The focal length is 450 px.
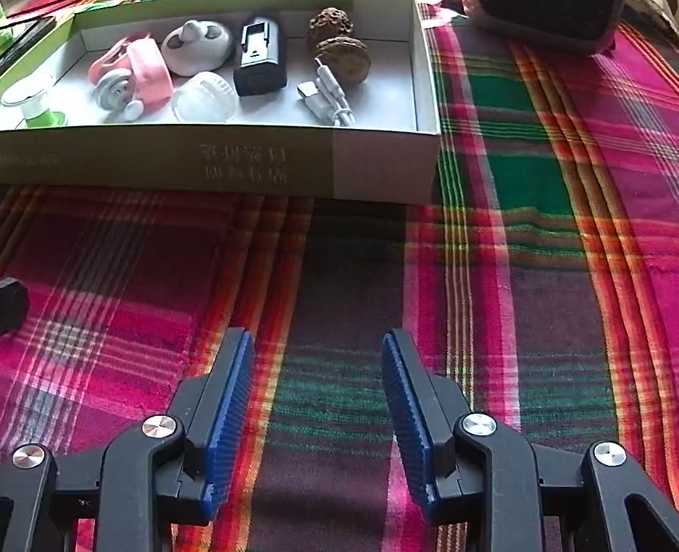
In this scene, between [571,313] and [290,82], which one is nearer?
[571,313]

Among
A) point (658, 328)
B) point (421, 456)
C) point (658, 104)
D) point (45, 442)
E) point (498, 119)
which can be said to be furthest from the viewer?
point (658, 104)

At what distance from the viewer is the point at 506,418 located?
0.126 metres

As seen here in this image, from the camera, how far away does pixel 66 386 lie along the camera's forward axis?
0.129m

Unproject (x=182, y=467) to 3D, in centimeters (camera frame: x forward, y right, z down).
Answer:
(7.4, -2.8, 3.6)

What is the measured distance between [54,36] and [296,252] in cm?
23.8

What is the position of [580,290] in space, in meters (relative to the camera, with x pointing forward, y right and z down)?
(0.152, 0.091, 0.007)

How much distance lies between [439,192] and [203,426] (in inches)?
5.33

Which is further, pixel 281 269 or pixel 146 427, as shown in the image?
pixel 281 269

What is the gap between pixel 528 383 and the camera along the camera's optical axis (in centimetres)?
13.2

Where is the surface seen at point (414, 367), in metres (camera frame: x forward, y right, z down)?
(0.101, 0.017, 0.021)

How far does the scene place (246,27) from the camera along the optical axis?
0.222m

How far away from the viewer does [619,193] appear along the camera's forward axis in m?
0.181

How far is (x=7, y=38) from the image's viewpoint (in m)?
0.308

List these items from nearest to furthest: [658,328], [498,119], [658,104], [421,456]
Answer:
[421,456] → [658,328] → [498,119] → [658,104]

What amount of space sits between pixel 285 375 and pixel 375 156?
8.1cm

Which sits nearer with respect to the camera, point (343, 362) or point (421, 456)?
point (421, 456)

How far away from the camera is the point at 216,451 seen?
7.6 cm

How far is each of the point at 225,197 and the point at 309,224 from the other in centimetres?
3.8

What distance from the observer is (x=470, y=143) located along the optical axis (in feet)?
0.649

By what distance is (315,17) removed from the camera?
223mm

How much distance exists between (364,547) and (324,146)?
0.129m

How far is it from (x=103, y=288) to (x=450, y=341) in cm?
12.6
